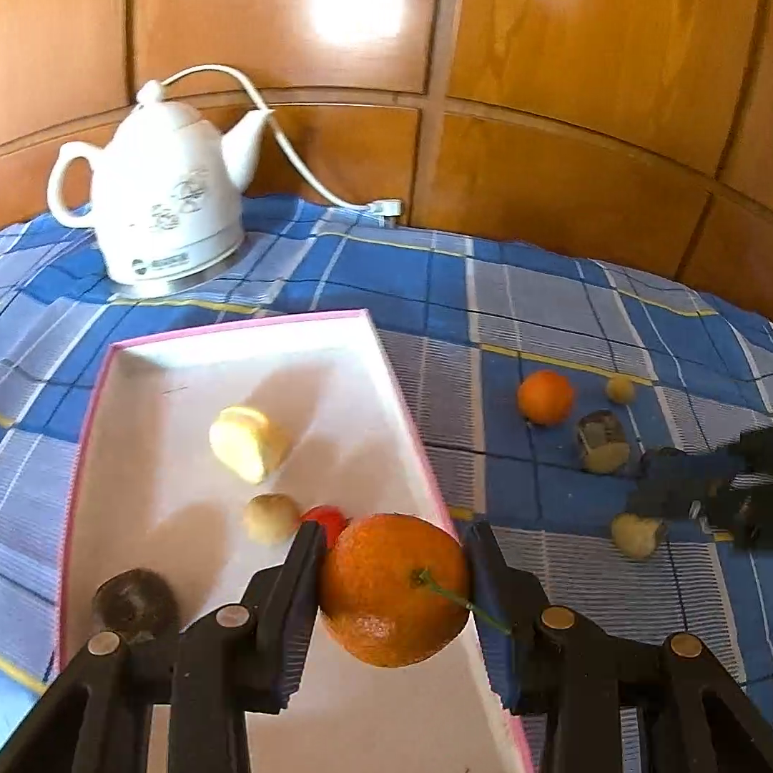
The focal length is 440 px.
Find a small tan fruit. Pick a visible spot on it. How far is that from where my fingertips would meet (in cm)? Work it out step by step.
Where the fingertips would meet: pixel (392, 532), depth: about 13.1 cm
Small tan fruit: pixel (271, 513), depth: about 19.9 cm
Ahead = object depth - fingertip depth = 19.9 - 13.1 = 6.8 cm
Right of the fingertips: about -5.7 cm
Down from the fingertips: about 1.1 cm
Distance = sqrt(ahead^2 + right^2 + down^2) = sqrt(6.8^2 + (-5.7)^2 + 1.1^2) = 8.9 cm
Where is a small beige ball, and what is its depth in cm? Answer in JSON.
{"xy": [620, 387], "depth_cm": 31.6}
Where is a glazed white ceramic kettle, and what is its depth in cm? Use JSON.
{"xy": [167, 184], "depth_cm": 29.8}
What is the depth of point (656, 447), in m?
0.297
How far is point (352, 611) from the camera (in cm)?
9.1
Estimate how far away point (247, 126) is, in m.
0.321
